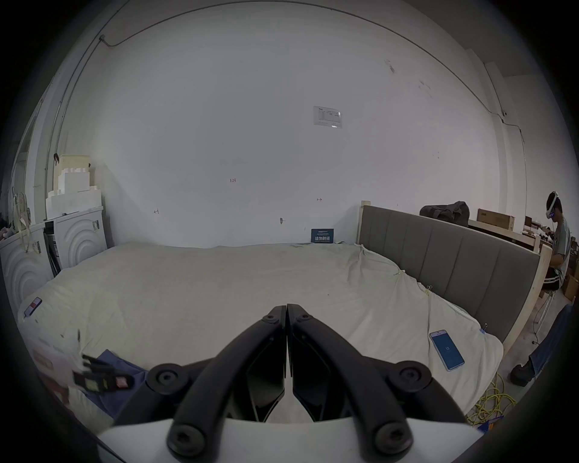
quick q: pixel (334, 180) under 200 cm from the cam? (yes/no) yes
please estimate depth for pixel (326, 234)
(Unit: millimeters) 1269 mm
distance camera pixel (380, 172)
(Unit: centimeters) 121.2 cm
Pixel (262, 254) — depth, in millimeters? 1006 mm
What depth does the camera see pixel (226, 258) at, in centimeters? 92.1 cm
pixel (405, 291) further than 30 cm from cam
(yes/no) yes
